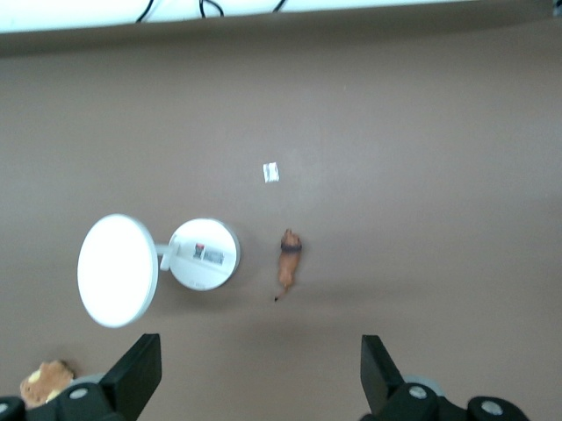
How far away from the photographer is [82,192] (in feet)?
2.002

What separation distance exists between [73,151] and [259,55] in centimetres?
37.7

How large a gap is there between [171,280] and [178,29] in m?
0.448

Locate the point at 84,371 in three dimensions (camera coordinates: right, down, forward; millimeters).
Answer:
(-358, 283, 607)

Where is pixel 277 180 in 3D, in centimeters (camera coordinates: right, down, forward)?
(-1.2, -5.9, 59.1)

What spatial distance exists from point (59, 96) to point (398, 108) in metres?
0.607

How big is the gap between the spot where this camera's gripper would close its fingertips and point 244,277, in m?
0.435

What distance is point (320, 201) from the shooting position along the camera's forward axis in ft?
1.925

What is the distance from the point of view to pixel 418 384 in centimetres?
10.8

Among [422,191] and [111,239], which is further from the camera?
[422,191]

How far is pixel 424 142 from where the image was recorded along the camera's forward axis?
0.577 meters

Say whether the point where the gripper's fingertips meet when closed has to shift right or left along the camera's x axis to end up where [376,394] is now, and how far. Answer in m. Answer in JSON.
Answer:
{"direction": "right", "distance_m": 0.044}

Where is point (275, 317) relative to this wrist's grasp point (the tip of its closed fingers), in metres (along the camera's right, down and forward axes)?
(-0.004, 0.116, 0.425)

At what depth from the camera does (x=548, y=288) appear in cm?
56.3

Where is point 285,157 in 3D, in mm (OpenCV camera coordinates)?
(4, -99, 591)

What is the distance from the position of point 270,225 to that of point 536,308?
467 millimetres

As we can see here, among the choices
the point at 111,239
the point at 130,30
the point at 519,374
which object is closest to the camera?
the point at 111,239

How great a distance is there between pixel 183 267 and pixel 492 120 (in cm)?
57.5

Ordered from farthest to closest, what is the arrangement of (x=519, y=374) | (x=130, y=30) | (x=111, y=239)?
(x=130, y=30)
(x=519, y=374)
(x=111, y=239)

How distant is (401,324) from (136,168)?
0.536 metres

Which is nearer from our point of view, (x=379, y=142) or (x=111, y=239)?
(x=111, y=239)

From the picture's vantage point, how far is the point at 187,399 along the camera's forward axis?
59.6cm

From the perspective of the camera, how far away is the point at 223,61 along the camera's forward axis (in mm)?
599

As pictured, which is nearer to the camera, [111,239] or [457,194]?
[111,239]

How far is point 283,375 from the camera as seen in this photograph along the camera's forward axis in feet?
1.924

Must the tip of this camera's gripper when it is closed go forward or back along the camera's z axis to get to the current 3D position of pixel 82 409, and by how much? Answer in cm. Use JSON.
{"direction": "back", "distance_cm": 6.8}

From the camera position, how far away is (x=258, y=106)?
0.594 m
